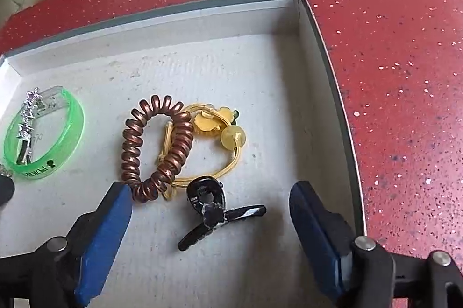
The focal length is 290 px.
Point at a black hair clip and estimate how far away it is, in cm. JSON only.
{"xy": [217, 211], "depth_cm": 12.1}
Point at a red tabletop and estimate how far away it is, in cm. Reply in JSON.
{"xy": [451, 122], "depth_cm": 13.3}
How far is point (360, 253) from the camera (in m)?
0.07
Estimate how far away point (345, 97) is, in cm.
16.3
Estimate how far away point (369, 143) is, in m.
0.14
